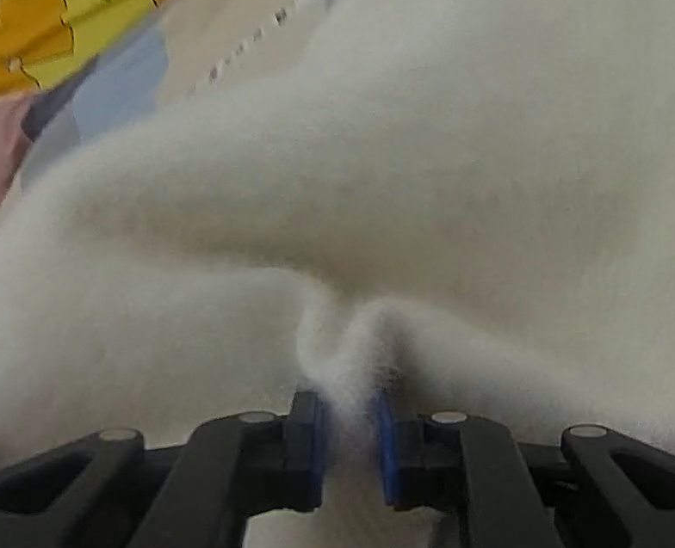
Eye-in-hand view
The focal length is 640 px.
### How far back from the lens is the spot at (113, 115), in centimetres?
The spot at (113, 115) sits about 75 centimetres away.

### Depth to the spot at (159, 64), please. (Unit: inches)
It's about 29 inches away.

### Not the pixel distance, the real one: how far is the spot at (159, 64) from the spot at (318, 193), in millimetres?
Around 652 millimetres.

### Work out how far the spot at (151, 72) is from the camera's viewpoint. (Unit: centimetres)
It's roughly 74 centimetres from the lens.

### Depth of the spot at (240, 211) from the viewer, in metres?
Roughly 0.17 metres from the viewpoint.

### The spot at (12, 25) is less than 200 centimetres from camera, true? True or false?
true

